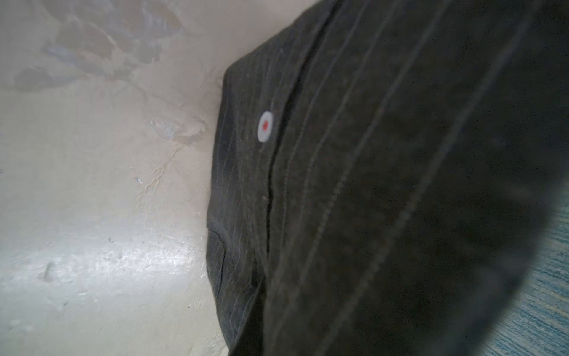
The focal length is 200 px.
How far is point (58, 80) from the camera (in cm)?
13.9
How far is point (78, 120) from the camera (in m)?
0.147
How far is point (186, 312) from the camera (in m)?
0.214
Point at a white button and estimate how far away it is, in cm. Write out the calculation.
Location: (265, 122)
Edges: (261, 141), (268, 111)
Apparent size = sqrt((268 - 261)**2 + (141 - 111)**2) = 31 px
Actual size ~ 1.2 cm
Distance = focal length * actual size / apparent size = 200 * 1.2 / 31 = 7.7 cm
